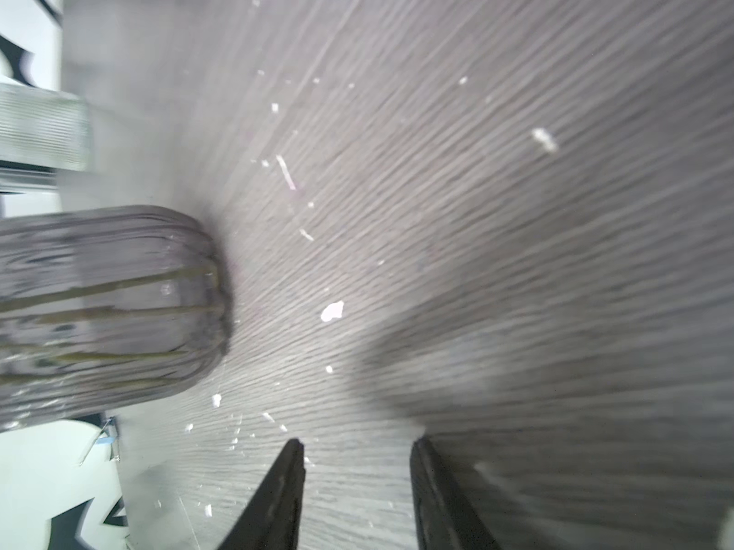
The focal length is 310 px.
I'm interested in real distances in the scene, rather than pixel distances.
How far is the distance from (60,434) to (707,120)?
90.7 centimetres

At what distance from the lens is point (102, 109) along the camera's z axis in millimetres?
328

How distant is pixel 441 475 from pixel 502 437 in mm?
18

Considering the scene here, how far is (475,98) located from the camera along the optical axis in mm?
74

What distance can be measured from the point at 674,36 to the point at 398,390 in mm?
95

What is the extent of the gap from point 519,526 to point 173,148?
253 mm

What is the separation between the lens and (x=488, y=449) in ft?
0.266

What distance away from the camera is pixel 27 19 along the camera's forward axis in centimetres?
41.9

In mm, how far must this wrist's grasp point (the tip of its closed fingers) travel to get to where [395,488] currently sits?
24

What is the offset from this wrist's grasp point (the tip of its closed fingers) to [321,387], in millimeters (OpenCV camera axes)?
(-16, -8, 32)

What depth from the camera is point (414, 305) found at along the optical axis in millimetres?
92

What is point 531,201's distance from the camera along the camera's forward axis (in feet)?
0.225

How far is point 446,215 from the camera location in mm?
82

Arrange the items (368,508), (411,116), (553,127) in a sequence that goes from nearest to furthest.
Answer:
(553,127), (411,116), (368,508)

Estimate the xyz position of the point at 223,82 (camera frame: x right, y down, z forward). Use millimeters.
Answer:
(-72, -90, 152)

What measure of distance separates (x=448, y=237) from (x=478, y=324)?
23 mm

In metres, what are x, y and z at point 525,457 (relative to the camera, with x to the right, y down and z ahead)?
(0.039, 0.041, 0.075)

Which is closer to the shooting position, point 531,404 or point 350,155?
point 531,404

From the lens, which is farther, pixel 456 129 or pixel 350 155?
pixel 350 155

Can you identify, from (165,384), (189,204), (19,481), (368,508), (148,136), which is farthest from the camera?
(19,481)

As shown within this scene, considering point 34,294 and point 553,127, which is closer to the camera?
point 553,127

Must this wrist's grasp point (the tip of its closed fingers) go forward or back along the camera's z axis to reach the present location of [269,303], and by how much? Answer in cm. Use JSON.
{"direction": "forward", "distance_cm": 5.1}

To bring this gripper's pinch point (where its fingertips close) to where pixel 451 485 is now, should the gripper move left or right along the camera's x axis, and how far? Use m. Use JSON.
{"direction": "right", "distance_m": 0.022}

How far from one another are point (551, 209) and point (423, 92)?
44 mm

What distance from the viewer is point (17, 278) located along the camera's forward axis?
126 millimetres

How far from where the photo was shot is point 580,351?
6.5cm

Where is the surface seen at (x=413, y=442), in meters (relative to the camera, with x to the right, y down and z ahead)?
(0.014, 0.050, 0.098)
